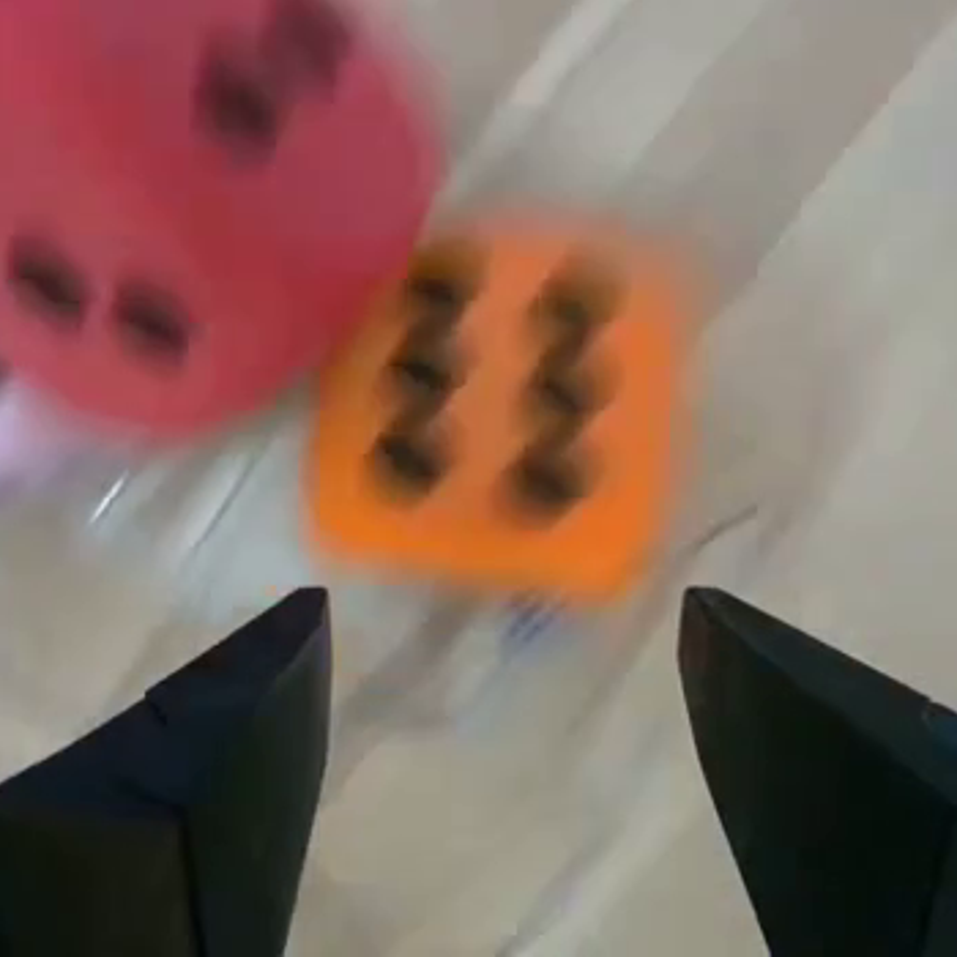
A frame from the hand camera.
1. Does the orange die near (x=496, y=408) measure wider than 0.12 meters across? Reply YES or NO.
NO
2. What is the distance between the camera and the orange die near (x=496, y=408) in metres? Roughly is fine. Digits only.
0.20
